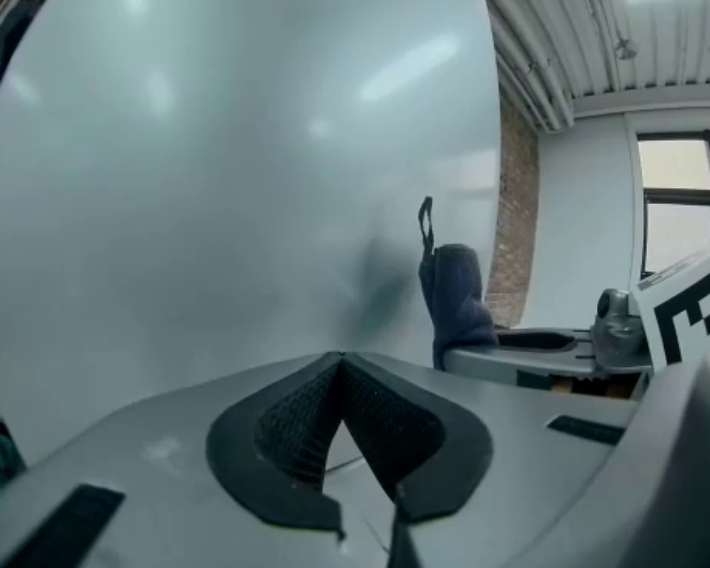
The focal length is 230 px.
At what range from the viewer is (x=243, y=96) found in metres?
0.099

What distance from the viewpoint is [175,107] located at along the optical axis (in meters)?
0.081

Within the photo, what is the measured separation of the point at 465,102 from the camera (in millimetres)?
221

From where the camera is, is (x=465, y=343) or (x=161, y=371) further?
(x=465, y=343)

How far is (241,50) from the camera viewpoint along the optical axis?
0.285 ft

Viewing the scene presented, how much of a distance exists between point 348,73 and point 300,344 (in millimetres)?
203

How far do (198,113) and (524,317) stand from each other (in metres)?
3.021

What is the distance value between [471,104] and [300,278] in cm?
30.2

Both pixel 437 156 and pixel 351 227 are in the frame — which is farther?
pixel 437 156

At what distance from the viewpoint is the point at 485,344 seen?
6.39 inches

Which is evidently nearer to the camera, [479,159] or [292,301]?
[292,301]

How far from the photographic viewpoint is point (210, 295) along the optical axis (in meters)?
0.121

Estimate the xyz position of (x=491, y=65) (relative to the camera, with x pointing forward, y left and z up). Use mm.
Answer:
(258, -241, 351)

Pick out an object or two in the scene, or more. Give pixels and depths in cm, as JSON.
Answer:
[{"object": "cloth", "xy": [460, 301], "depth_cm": 15.5}]

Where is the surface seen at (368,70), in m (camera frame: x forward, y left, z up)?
(0.138, -0.013, 0.167)

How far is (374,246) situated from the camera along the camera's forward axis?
182mm

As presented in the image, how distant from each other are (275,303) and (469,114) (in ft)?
1.011

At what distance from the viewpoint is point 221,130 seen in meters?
0.099
